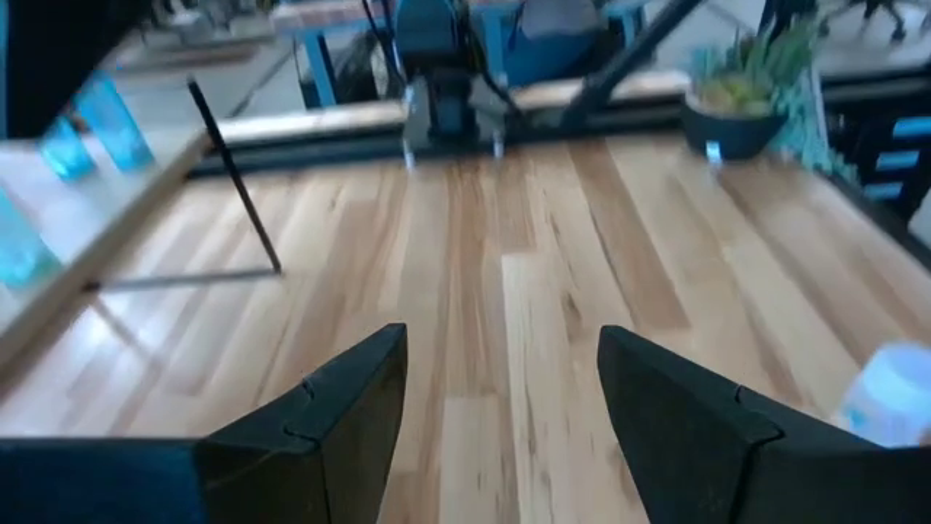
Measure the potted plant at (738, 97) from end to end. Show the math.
Real size ≈ 12.6 cm
Endpoints: (714, 153), (769, 29)
Apparent size = √((769 − 714)² + (153 − 29)²) = 136 px
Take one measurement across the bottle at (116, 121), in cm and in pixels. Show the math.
Real size ≈ 2.3 cm
Endpoints: (95, 134), (129, 115)
Apparent size = √((129 − 95)² + (134 − 115)²) = 39 px
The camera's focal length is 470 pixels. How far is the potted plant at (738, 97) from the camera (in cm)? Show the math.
Depth = focal length × real size ÷ apparent size = 470 × 12.6 ÷ 136 = 43.5 cm
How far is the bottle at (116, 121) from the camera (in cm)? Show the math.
Depth = focal length × real size ÷ apparent size = 470 × 2.3 ÷ 39 = 27.7 cm
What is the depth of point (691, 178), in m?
0.47
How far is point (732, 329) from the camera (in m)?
0.33
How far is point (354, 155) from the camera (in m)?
0.58
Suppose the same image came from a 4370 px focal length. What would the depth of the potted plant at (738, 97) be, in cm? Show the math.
Depth = focal length × real size ÷ apparent size = 4370 × 12.6 ÷ 136 = 404.9 cm
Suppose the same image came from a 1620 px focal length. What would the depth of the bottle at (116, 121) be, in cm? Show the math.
Depth = focal length × real size ÷ apparent size = 1620 × 2.3 ÷ 39 = 95.5 cm
